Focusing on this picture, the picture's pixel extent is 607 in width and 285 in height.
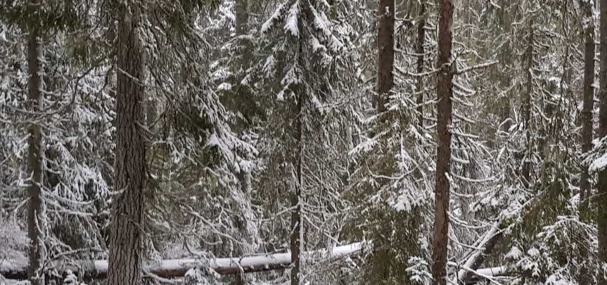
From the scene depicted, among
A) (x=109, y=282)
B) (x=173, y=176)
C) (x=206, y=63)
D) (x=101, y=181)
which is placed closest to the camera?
(x=109, y=282)

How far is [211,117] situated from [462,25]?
23.8ft

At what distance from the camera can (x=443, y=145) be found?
29.3 feet

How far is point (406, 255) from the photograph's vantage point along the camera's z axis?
9257mm

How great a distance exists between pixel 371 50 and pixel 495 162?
13.6 feet

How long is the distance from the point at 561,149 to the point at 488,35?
4.42 m

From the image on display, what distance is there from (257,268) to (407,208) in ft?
18.3

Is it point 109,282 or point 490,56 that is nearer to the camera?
point 109,282

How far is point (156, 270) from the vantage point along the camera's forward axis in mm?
12924

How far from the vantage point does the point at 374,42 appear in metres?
13.7

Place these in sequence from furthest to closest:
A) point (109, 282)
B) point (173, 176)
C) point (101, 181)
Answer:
point (101, 181)
point (173, 176)
point (109, 282)

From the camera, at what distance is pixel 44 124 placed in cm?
918

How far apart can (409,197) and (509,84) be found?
6.41 meters

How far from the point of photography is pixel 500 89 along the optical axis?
1453 centimetres

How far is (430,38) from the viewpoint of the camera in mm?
14277

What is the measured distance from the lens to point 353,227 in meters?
9.72

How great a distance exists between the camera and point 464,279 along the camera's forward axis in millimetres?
13995

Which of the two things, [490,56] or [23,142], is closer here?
[23,142]

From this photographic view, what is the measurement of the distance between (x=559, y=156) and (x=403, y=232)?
4773 millimetres

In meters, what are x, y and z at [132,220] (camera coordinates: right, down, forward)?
(-1.92, 0.92, 7.68)

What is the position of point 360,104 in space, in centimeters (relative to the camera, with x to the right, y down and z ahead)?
(139, -89, 1480)

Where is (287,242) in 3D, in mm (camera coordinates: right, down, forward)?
(-333, 2409, 15165)

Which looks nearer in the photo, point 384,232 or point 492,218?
point 384,232
